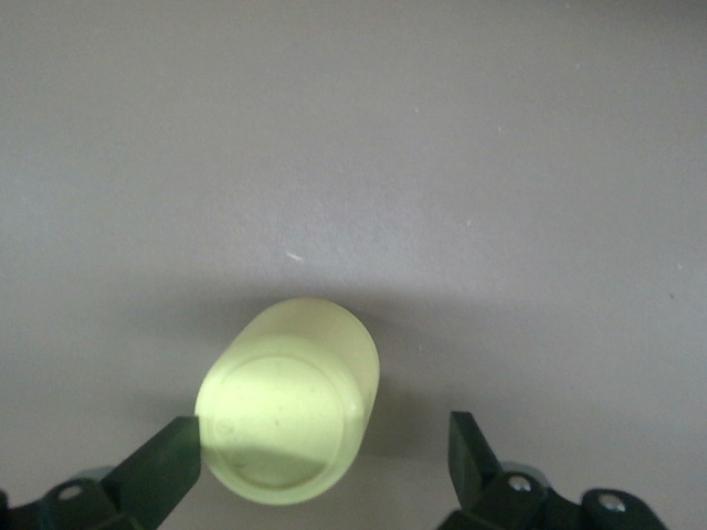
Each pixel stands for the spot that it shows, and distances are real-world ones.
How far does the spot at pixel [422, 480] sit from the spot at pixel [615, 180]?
190 mm
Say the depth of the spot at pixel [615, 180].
229 mm
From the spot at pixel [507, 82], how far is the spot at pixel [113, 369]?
261 mm
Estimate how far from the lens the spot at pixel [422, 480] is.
221 mm
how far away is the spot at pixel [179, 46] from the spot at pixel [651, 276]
283 mm
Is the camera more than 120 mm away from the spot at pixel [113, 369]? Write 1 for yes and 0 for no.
1
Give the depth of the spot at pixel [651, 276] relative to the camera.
227 mm
